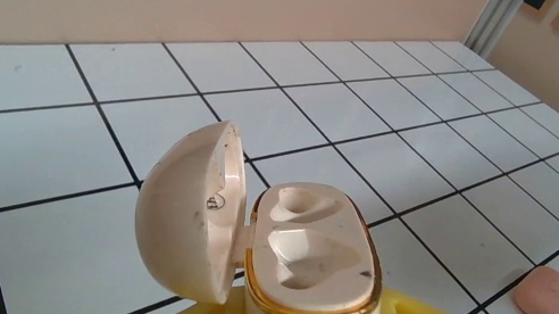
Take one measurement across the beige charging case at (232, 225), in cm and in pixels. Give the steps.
True size: about 3.9 cm
Edge pixels: (150, 174), (369, 312)
Size in pixels = sqrt((369 - 150)^2 + (312 - 174)^2) = 259 px
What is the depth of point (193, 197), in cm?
6.3
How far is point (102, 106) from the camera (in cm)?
38.9
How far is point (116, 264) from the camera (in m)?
0.28
